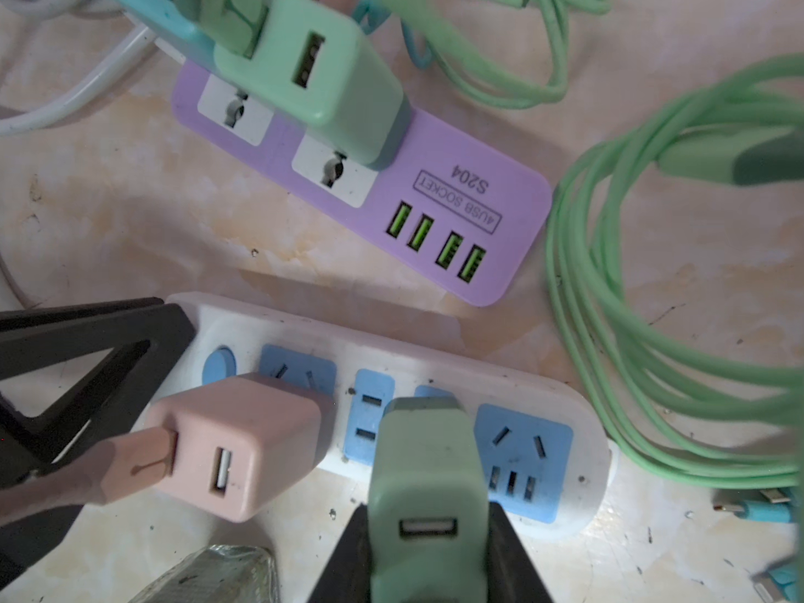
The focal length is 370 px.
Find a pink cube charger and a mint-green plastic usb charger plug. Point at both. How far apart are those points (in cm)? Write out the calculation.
Pink cube charger: at (242, 439), depth ≈ 10.2 cm
Mint-green plastic usb charger plug: at (427, 456), depth ≈ 8.5 cm
Offset in the image plane ≈ 5.1 cm
Depth offset = 10.2 - 8.5 = 1.7 cm
Total distance = sqrt(offset in the image plane^2 + depth offset^2) = sqrt(5.1^2 + 1.7^2) = 5.4 cm
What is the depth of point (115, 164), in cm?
19.8
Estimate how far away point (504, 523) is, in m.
0.083
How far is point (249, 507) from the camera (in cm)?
10.3
